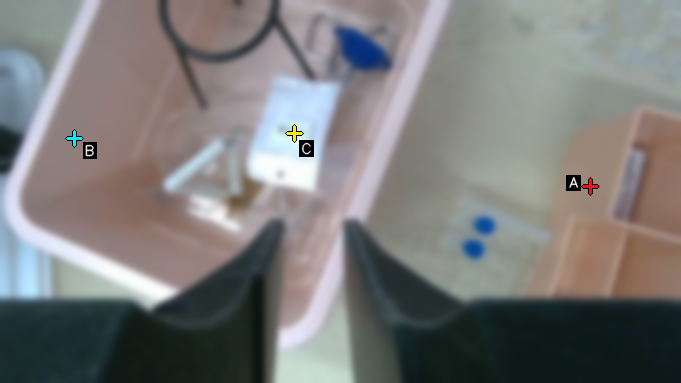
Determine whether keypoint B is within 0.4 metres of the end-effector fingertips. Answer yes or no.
Yes
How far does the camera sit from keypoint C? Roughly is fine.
0.34 metres
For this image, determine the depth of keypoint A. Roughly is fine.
0.32 metres
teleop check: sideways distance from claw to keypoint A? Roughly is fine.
Right: 0.21 metres
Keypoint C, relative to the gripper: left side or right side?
Left
